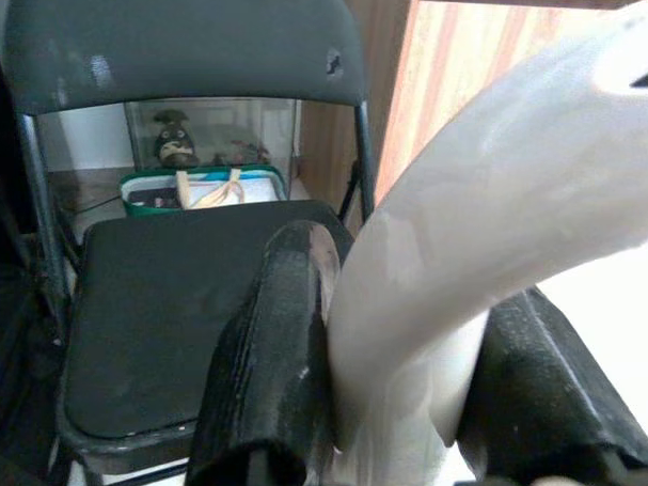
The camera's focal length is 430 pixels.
Not the pixel distance, the real one: how far is the spot at pixel x=29, y=13 from the spot at pixel x=218, y=172? Tell me briefly.

Just about 598 mm.

Not the pixel distance, the real one: how far is the spot at pixel x=445, y=450 from the spot at pixel x=115, y=401? Tell me briefly.

Just about 425 mm.

Not the pixel distance, the real one: how far is the spot at pixel x=245, y=170 from the spot at pixel x=64, y=222? Tell me briefly.

Just about 559 mm.

how far away is the spot at pixel x=190, y=308 from the camera in this shot
Tell me briefly.

Estimated at 517 mm.

